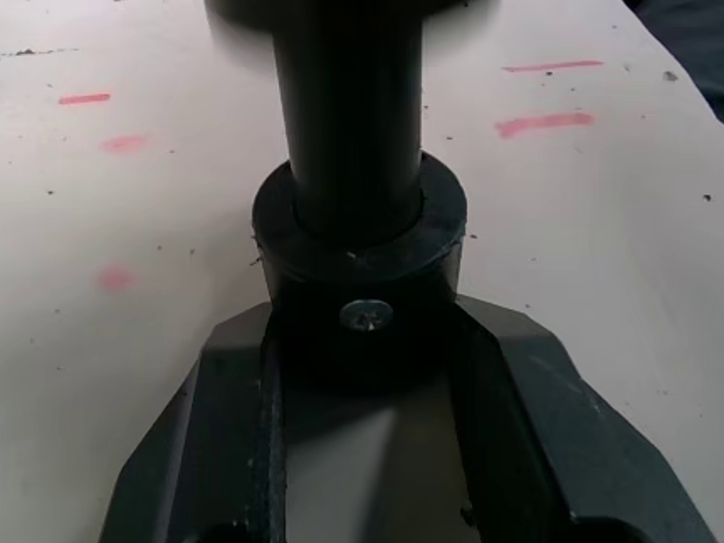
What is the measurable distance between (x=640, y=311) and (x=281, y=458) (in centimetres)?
6.5

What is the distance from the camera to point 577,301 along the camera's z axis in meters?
0.112

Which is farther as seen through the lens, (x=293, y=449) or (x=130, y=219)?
(x=130, y=219)

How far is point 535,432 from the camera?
0.216 feet

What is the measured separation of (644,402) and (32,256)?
0.101m

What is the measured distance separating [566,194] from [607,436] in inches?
2.84

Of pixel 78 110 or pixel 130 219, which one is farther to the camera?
pixel 78 110

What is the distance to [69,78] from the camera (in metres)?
0.146

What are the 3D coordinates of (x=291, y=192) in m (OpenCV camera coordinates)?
(-0.009, -0.010, 0.085)

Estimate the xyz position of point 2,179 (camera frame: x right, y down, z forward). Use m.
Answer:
(-0.070, -0.018, 0.123)

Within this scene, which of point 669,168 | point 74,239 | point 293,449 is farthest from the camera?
point 669,168

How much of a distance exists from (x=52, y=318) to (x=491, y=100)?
0.102 m

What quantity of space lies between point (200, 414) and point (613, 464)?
40 millimetres

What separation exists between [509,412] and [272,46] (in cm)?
4.4

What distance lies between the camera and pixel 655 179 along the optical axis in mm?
133

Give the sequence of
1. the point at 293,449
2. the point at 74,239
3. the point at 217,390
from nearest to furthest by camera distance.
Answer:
the point at 217,390 → the point at 293,449 → the point at 74,239

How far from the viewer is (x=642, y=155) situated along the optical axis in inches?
5.44

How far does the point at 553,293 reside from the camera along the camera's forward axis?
0.113 metres

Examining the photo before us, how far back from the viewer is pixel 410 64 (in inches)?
2.61

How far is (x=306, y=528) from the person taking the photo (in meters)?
0.085

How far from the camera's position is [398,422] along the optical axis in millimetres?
95

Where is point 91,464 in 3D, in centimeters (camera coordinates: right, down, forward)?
(-3.6, 2.6, 8.7)

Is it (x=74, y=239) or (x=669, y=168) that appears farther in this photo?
(x=669, y=168)
